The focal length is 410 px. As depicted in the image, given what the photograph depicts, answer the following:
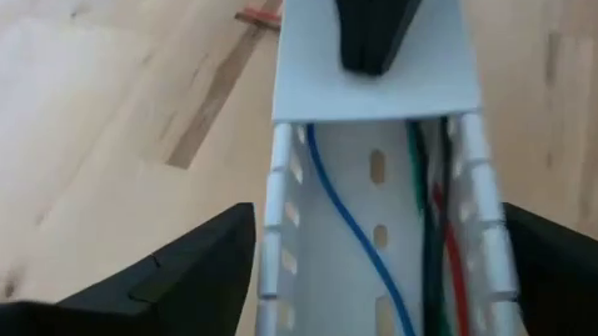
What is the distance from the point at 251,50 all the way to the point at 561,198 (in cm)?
13.4

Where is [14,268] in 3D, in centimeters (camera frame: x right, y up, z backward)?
(-9.7, -3.5, -15.0)

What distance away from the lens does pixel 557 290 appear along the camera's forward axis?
0.245 feet

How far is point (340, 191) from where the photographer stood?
13.4cm

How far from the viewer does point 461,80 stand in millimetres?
94

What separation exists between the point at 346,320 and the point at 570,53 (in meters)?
0.133

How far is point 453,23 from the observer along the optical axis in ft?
0.333

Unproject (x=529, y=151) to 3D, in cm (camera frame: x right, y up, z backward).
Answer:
(7.9, 0.5, -13.0)

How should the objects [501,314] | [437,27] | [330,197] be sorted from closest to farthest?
[501,314] < [437,27] < [330,197]

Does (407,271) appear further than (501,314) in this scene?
Yes

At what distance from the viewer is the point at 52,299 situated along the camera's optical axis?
0.141m

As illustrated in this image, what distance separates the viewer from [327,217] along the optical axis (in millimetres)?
131

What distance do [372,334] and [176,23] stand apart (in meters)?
0.167

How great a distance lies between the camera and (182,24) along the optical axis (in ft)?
0.657

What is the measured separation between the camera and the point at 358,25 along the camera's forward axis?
0.096m

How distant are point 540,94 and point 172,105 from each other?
0.146 meters

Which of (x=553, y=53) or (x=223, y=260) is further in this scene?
(x=553, y=53)
